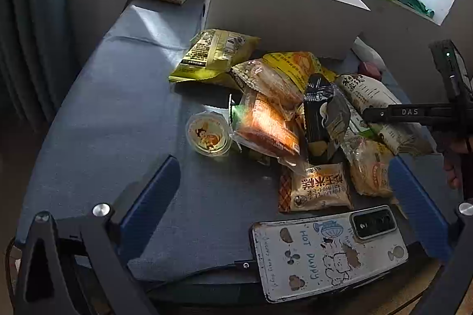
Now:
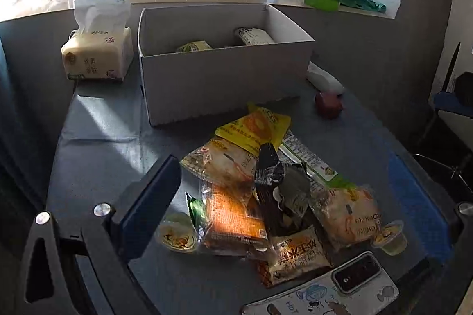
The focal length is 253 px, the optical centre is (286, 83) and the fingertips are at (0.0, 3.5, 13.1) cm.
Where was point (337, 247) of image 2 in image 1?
[360, 191]
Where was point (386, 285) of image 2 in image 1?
[398, 245]
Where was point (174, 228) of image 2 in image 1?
[210, 122]
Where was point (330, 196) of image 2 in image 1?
[362, 143]
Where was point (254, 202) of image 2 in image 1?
[293, 122]
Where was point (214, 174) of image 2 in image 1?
[262, 85]
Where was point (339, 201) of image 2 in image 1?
[370, 148]
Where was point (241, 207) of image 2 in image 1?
[281, 119]
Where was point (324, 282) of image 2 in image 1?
[342, 222]
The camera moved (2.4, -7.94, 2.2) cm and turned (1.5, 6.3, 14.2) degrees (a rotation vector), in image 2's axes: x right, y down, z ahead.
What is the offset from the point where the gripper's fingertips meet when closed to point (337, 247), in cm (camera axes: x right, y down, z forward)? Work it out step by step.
Same point in image 1: (360, 191)
Lens distortion: too large to triangulate
Estimated depth ≈ 23.7 cm
Right of the camera ≈ 5.8 cm
Down from the camera ≈ 18.6 cm
From the fingertips = (right, down, depth) - fingertips = (5.8, 18.6, 23.7) - (0.0, 3.5, 13.1) = (5.8, 15.1, 10.6) cm
Between the fingers? no
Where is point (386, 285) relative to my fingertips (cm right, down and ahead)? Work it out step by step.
Same point in image 1: (398, 245)
Lens distortion: too large to triangulate
Estimated depth ≈ 19.6 cm
Right of the camera ≈ 11.2 cm
Down from the camera ≈ 22.7 cm
From the fingertips = (right, down, depth) - fingertips = (11.2, 22.7, 19.6) - (0.0, 3.5, 13.1) = (11.2, 19.2, 6.5) cm
Between the fingers? no
